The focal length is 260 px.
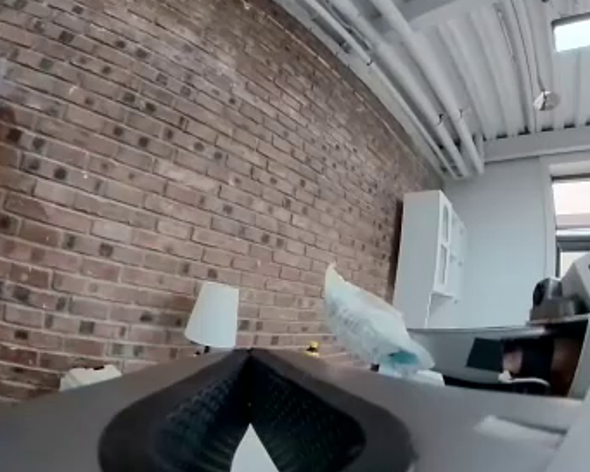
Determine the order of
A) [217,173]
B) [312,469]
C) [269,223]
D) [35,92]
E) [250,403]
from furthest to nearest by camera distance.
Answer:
[269,223] > [217,173] > [35,92] > [250,403] > [312,469]

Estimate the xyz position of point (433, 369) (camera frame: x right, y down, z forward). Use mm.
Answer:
(90, 85, 154)

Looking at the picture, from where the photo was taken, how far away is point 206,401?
0.08 m

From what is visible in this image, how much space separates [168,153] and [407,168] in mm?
2086

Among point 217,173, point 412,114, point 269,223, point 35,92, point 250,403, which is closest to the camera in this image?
point 250,403

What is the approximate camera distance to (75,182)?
57.9 cm

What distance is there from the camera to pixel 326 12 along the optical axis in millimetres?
1184

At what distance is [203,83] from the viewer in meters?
0.87

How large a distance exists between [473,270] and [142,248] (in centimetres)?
321.0

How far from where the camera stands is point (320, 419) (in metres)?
0.07

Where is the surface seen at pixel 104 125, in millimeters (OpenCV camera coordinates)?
(-564, -336, 629)

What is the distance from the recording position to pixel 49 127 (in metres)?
0.51

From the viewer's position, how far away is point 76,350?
0.57m

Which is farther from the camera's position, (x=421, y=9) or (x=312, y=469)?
(x=421, y=9)

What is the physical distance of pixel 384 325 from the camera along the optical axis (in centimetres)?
17.4

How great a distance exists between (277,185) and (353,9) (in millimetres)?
1093

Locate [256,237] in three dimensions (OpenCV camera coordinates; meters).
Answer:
(-0.152, 0.007, 1.046)

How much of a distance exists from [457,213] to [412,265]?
5.788 ft

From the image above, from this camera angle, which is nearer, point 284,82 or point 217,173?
point 217,173

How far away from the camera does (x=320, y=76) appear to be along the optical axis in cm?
140.1

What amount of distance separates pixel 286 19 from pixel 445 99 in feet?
4.45

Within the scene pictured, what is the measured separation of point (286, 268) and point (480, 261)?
2.65 m

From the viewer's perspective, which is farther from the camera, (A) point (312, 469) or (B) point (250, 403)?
(B) point (250, 403)
